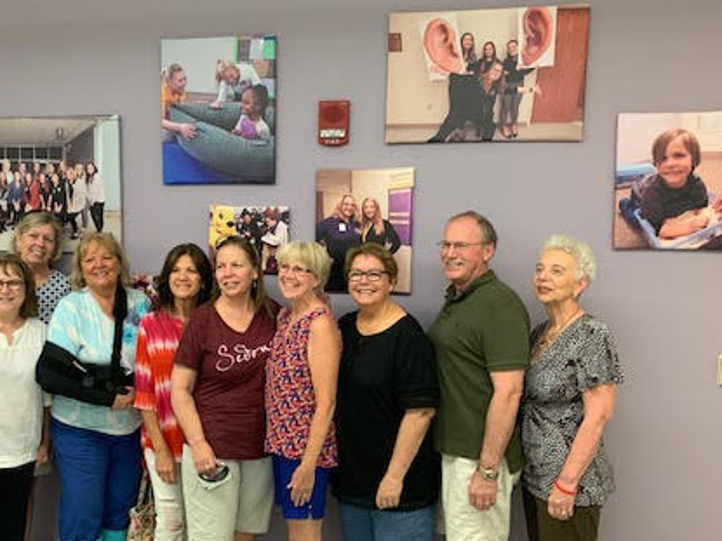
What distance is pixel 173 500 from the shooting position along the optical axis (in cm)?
290

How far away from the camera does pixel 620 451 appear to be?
301cm

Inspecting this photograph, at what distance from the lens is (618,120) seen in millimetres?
2981

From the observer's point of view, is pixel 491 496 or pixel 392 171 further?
pixel 392 171

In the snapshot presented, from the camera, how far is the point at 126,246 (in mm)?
3273

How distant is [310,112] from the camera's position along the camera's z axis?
10.3ft

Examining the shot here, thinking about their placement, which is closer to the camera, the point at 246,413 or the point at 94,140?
the point at 246,413

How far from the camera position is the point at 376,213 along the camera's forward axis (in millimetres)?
3097

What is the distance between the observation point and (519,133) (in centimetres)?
303

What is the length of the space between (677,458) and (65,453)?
2245 millimetres

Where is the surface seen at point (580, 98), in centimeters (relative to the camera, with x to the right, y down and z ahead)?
(77, -60, 299)

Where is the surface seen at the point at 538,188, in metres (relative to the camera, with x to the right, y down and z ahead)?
(0.64, -0.29, 3.03)

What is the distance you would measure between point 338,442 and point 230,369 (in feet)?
1.44

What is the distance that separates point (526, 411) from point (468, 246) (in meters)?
0.58

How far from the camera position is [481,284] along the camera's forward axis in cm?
273

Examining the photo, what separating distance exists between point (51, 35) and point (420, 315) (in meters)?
1.89

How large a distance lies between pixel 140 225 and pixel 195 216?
0.25 metres

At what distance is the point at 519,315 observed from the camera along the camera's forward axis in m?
2.66

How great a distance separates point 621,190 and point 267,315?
4.35 feet

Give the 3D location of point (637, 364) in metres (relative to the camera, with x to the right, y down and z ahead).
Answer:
(0.98, 0.34, 3.00)
